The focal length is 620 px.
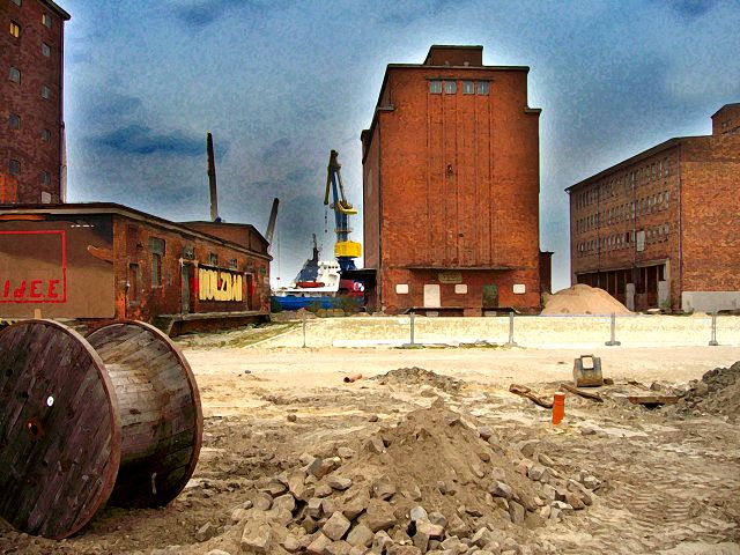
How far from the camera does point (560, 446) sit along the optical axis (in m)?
8.38

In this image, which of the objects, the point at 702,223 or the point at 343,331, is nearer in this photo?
the point at 343,331

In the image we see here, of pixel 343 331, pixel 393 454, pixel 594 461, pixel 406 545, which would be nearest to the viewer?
pixel 406 545

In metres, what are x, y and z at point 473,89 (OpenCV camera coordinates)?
(6.94, -12.60, 41.62)

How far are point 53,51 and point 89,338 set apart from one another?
184 feet

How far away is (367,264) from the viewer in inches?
2084

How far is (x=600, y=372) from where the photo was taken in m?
13.5

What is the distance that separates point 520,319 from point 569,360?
11970 millimetres

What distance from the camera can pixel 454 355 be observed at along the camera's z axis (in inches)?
763

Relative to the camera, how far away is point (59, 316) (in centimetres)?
2162

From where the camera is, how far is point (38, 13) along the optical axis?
50.3 metres

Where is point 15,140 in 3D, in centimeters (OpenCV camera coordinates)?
(-2712, -1048, 4750)

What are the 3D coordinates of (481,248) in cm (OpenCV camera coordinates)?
(735, -194, 4091)

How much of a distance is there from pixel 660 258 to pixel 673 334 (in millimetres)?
23419

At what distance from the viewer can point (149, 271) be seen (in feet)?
77.8

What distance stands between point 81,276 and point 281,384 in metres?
11.4

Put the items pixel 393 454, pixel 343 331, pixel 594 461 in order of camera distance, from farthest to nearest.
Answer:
1. pixel 343 331
2. pixel 594 461
3. pixel 393 454

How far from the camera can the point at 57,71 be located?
174ft

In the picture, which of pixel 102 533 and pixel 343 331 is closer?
pixel 102 533

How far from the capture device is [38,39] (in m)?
50.3

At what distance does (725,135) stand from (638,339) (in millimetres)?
27255

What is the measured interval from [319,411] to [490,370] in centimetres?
656

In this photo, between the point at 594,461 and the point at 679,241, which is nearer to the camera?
the point at 594,461
